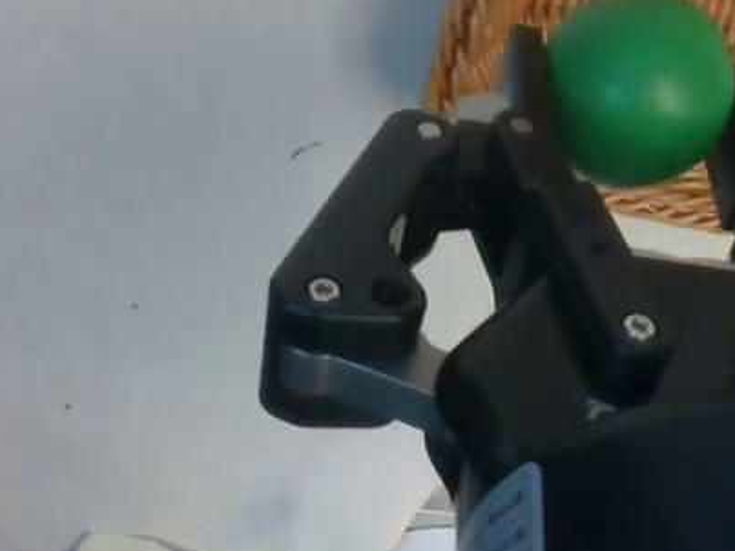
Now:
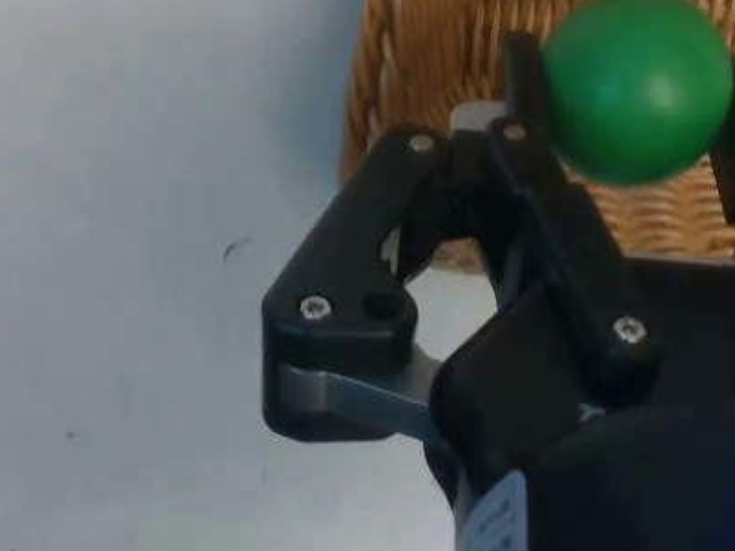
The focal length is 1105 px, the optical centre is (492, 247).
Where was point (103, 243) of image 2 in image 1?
[187, 140]
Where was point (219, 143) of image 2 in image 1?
[302, 60]
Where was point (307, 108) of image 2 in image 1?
[383, 35]
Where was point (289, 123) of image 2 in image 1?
[366, 47]
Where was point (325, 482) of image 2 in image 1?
hidden
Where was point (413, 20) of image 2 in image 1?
out of view
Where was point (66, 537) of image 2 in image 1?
[119, 398]
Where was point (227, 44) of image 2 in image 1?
out of view
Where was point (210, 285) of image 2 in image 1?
[278, 184]
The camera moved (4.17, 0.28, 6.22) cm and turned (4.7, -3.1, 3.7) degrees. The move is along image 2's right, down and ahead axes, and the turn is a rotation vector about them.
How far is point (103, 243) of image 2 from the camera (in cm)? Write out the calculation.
Match in image 1: (187, 140)
Lens distortion: small
With the camera's turn undone = (187, 140) rotated by (-4.7, 3.1, -3.7) degrees = (248, 249)
Parallax in x = 248 - 103 = 145 px
Pixels from centre = 248 - 492 = -244 px
Depth = (focal length * move right - pixels from centre * move ahead) / parallax = (1105 * 4.17 - (-244) * 6.22) / 145 = (4607.85 - (-1517.68)) / 145 = 6125.53 / 145 = 42.2 cm
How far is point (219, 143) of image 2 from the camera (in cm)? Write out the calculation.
Match in image 1: (302, 60)
Lens distortion: small
With the camera's turn undone = (302, 60) rotated by (-4.7, 3.1, -3.7) degrees = (356, 164)
Parallax in x = 356 - 219 = 137 px
Pixels from centre = 356 - 492 = -136 px
Depth = (focal length * move right - pixels from centre * move ahead) / parallax = (1105 * 4.17 - (-136) * 6.22) / 137 = (4607.85 - (-845.92)) / 137 = 5453.77 / 137 = 39.8 cm
